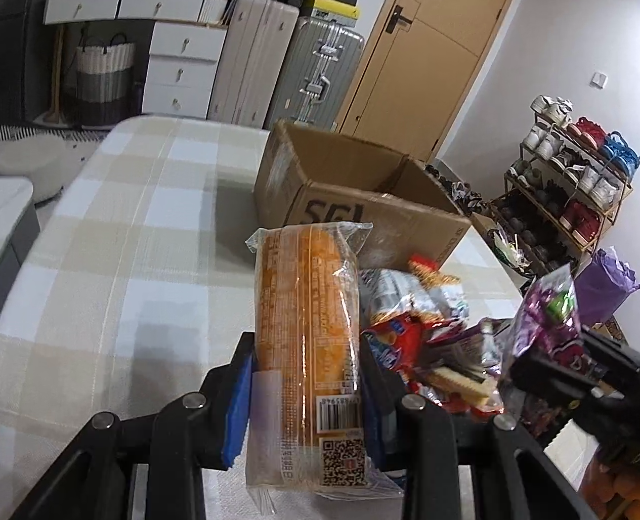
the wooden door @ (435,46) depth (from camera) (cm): 197.7
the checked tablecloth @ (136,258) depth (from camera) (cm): 28.4
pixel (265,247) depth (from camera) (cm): 13.4
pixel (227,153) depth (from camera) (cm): 51.7
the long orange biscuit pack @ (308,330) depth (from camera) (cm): 11.1
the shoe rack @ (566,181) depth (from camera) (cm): 156.8
